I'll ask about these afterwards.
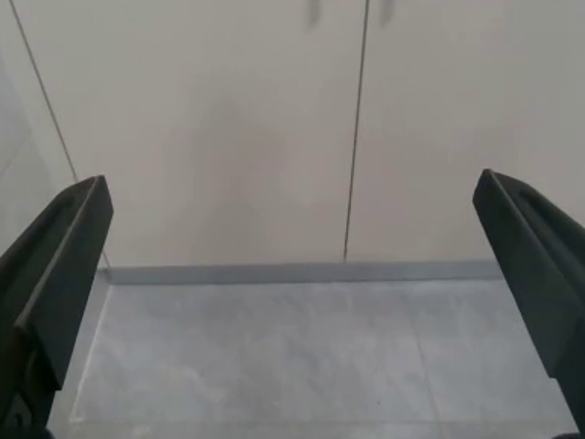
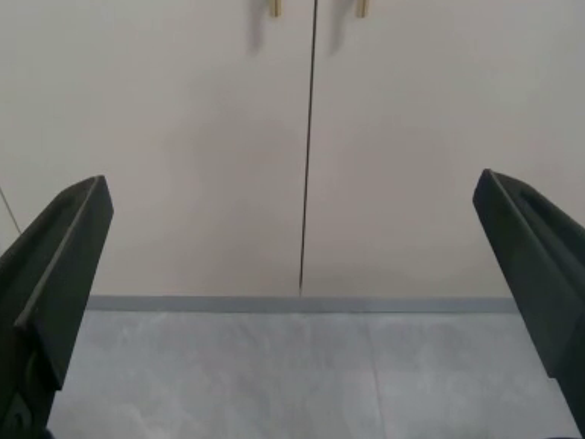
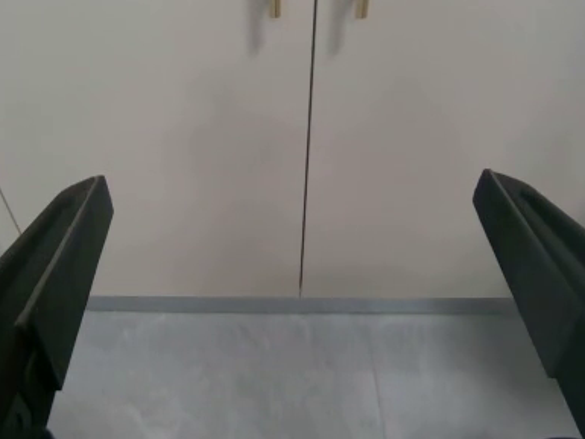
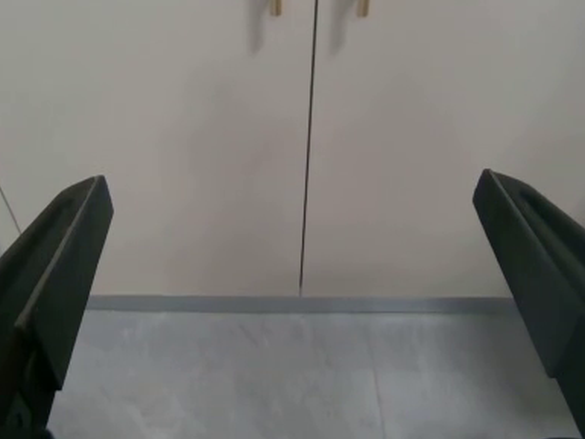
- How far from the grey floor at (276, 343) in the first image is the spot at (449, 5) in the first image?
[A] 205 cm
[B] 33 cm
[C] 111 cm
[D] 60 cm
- D
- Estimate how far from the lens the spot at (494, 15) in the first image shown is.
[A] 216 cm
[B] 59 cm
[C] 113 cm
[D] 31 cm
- B
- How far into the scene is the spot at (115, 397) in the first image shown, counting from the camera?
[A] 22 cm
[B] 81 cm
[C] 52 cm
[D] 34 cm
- B
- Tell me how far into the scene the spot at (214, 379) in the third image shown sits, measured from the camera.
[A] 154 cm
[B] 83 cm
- B
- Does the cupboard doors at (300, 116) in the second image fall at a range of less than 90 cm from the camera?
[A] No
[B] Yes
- B
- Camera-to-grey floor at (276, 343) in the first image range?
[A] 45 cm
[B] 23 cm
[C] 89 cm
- C
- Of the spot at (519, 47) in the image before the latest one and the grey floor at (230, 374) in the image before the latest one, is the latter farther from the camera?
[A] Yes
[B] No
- A
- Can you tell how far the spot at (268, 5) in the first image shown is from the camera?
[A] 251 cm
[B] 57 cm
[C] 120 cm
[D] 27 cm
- B
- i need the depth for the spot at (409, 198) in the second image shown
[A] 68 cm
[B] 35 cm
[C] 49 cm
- A
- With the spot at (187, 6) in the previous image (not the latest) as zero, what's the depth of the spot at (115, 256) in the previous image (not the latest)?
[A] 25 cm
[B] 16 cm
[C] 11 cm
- A
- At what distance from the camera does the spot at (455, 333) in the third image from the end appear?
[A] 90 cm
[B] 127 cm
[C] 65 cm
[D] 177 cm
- A
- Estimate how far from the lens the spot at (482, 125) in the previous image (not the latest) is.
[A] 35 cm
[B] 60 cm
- B
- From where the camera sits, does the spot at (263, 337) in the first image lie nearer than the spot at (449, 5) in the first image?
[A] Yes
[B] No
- B
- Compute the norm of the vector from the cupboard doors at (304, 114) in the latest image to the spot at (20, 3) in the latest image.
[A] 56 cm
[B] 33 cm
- B
